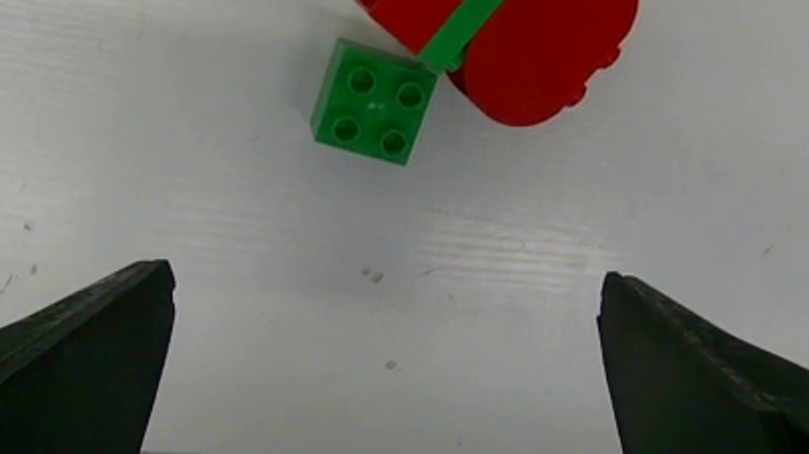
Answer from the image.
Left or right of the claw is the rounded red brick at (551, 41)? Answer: right
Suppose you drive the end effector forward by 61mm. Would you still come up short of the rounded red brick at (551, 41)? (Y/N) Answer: Y
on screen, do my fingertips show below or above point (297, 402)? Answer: above
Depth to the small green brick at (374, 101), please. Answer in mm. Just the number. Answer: 248
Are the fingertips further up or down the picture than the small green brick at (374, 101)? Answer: down
